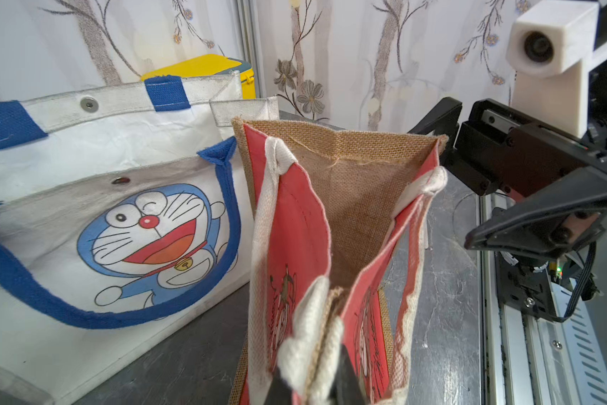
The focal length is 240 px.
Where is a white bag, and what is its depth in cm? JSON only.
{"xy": [119, 230], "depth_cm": 21.4}
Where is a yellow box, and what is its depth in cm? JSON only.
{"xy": [209, 64], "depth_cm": 55.1}
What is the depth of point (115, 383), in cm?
26.0
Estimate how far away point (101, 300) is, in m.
0.228
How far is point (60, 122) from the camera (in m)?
0.240
